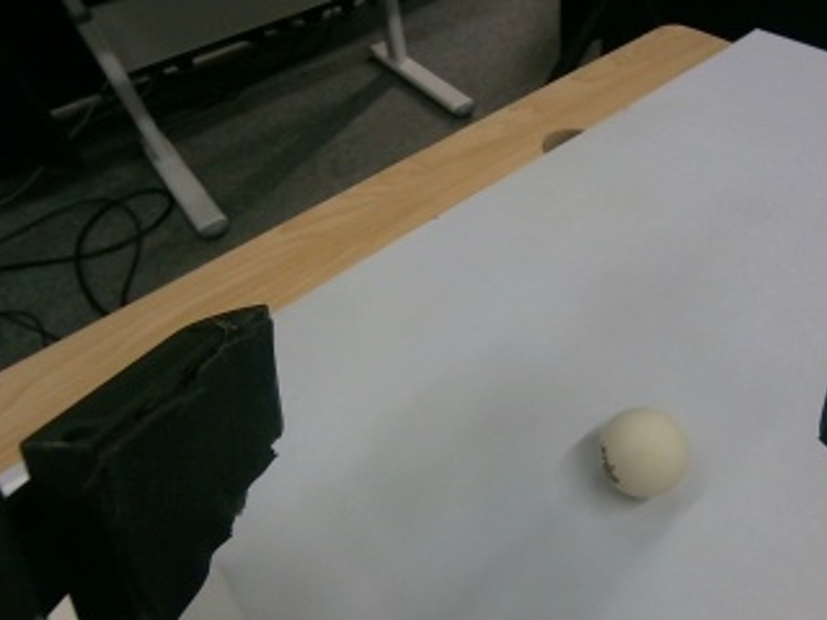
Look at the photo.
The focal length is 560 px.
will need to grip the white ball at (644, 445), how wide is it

3.8 cm

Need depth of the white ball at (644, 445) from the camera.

23.9 cm

